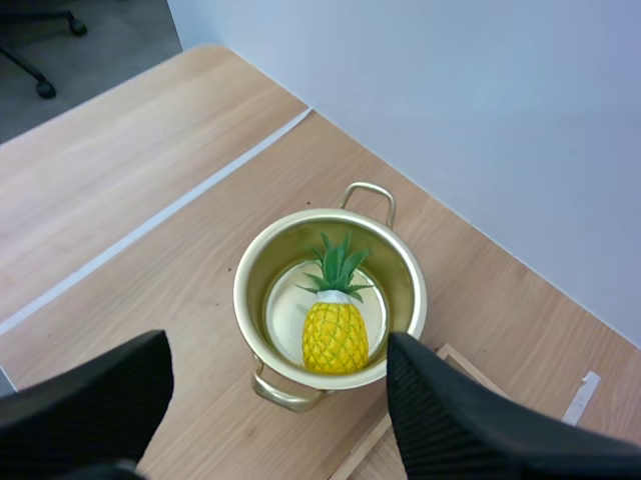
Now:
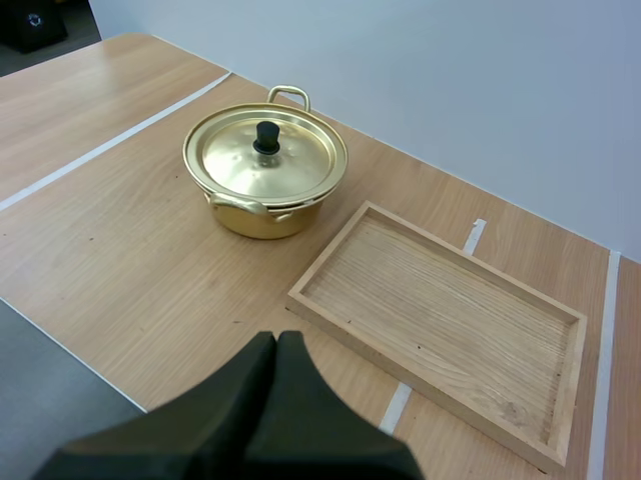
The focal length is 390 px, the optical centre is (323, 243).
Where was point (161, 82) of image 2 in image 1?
[230, 121]
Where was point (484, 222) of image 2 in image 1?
[597, 378]
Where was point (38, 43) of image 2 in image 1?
out of view
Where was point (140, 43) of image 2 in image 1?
[214, 61]
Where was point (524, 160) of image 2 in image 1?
out of view
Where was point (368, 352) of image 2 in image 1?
out of view
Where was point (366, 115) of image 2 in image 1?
[466, 199]
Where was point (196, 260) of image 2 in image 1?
[237, 397]
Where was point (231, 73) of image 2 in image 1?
[311, 110]
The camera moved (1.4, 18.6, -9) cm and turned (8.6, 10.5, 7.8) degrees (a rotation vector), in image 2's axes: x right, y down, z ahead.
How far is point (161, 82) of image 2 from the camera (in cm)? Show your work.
In image 1: (230, 121)
Lens distortion: small
Corrected for the turn = (230, 121) rotated by (-8.6, -10.5, -7.8) degrees = (142, 196)
Shift in y = 196 − 82 = 114 px
Pixels from centre = 196 − 243 = -47 px
Depth = (focal length × move down − pixels from centre × move ahead) ÷ shift = (390 × 18.6 − (-47) × (-9)) ÷ 114 = (7254 − 423) ÷ 114 = 6831 ÷ 114 = 59.9 cm
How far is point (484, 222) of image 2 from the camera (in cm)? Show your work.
In image 1: (597, 378)
Lens distortion: small
Corrected for the turn = (597, 378) rotated by (-8.6, -10.5, -7.8) degrees = (531, 396)
Shift in y = 396 − 222 = 174 px
Pixels from centre = 396 − 243 = 153 px
Depth = (focal length × move down − pixels from centre × move ahead) ÷ shift = (390 × 18.6 − 153 × (-9)) ÷ 174 = (7254 − (-1377)) ÷ 174 = 8631 ÷ 174 = 49.6 cm
